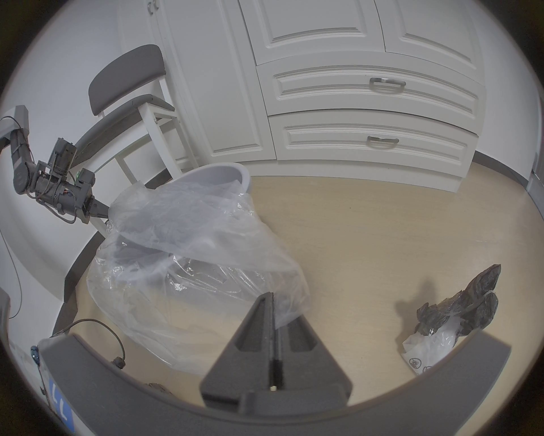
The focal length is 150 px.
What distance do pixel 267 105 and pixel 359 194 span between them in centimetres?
44.9

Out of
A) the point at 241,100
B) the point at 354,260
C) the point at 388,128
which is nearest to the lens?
the point at 354,260

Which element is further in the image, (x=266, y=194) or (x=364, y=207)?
(x=266, y=194)

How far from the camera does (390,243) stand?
307mm

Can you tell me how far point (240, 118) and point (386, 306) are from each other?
28.69 inches

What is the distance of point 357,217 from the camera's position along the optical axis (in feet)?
1.287

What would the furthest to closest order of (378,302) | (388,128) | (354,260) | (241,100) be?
1. (241,100)
2. (388,128)
3. (354,260)
4. (378,302)

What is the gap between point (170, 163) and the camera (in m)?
0.317

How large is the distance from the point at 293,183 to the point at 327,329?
19.83 inches

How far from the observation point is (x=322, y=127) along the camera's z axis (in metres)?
0.440

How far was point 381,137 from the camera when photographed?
0.377m

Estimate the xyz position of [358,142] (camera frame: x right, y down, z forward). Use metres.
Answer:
(0.295, -0.258, 0.424)

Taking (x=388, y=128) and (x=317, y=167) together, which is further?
(x=317, y=167)

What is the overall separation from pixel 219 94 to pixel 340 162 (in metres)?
0.542

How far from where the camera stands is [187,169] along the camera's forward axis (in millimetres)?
832

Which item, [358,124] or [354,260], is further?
[358,124]

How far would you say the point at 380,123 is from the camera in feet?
1.140

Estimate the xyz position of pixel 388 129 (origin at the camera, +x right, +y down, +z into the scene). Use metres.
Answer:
(0.371, -0.284, 0.348)

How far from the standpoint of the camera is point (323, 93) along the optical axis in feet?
1.160

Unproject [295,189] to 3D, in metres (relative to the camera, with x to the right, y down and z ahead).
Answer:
(0.091, -0.110, 0.554)

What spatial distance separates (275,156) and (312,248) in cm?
41.3

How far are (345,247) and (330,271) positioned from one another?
0.075 meters

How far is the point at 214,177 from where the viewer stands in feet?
0.854
